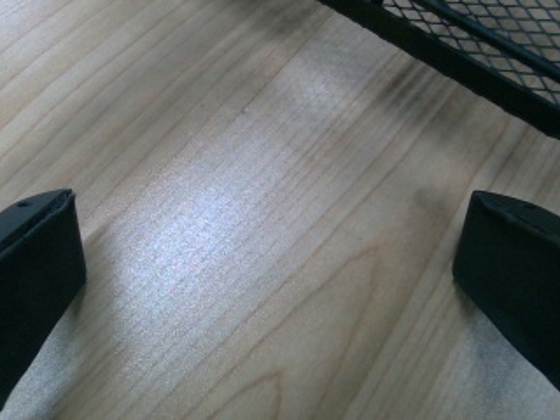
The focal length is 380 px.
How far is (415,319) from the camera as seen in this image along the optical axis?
0.106 metres

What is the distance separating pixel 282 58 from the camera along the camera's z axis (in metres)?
0.140

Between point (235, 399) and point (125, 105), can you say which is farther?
point (125, 105)

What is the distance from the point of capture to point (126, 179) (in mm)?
117

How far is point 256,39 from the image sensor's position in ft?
0.470

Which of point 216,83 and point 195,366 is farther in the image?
point 216,83

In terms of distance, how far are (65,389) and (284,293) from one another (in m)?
0.061

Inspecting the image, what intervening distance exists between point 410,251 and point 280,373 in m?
0.051

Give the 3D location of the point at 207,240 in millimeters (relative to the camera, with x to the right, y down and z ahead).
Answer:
(-22, 9, 110)

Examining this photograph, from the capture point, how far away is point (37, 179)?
114 millimetres

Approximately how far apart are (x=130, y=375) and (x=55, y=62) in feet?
0.374

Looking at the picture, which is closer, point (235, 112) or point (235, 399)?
point (235, 399)

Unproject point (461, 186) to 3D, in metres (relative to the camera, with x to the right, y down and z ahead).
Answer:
(0.057, -0.007, 0.125)

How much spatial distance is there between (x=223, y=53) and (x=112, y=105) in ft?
0.147

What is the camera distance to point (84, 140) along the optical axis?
0.121 meters

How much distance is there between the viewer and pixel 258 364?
97 millimetres

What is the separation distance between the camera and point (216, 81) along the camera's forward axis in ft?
0.441
